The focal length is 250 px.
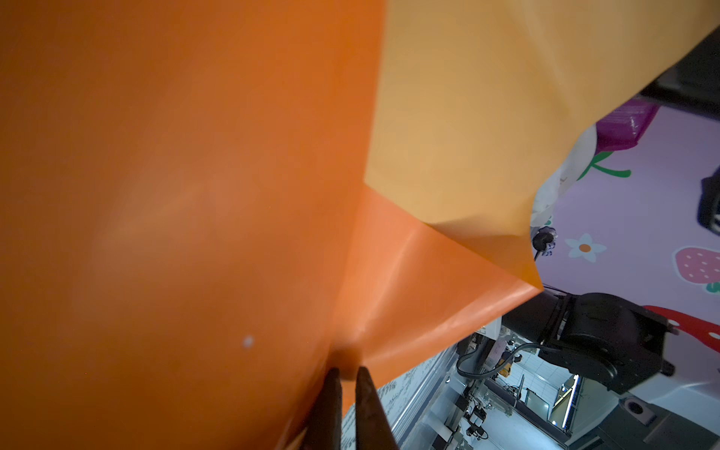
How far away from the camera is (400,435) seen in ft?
0.767

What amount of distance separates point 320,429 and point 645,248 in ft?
2.174

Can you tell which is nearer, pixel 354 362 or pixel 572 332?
pixel 354 362

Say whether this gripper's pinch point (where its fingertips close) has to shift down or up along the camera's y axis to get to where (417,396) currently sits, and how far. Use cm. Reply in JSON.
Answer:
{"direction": "down", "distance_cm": 9.2}

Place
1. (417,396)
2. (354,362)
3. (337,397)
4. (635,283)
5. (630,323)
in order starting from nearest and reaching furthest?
(337,397)
(354,362)
(417,396)
(630,323)
(635,283)

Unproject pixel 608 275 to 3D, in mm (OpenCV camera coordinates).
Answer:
(527, 77, 509)

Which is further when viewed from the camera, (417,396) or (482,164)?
(417,396)

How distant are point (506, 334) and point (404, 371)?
1.046ft

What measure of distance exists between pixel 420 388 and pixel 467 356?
0.093 m

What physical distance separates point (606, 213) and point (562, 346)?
349mm

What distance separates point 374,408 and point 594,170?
0.595 m

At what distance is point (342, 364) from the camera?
10.3 cm

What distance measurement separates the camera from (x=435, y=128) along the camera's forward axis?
0.236ft

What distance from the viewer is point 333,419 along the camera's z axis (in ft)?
0.224

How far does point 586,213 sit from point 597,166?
0.088 meters

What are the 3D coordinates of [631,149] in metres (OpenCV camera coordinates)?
(0.458, -0.130, 0.407)

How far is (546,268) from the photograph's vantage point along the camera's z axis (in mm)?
587

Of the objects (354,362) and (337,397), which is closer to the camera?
(337,397)

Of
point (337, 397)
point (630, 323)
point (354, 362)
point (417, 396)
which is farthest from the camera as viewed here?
point (630, 323)

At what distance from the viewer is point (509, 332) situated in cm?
35.5

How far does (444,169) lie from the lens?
8.0 centimetres

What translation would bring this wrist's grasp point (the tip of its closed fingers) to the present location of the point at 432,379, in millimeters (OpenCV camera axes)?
(87, 89, 166)

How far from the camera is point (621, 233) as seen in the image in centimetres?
46.4

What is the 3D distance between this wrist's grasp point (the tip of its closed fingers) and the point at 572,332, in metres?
0.300

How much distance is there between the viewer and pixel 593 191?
0.463 meters

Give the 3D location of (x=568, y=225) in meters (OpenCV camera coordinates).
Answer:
(0.451, -0.018, 0.516)

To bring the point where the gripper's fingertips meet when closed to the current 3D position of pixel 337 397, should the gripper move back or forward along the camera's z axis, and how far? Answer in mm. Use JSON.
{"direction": "back", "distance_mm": 18}
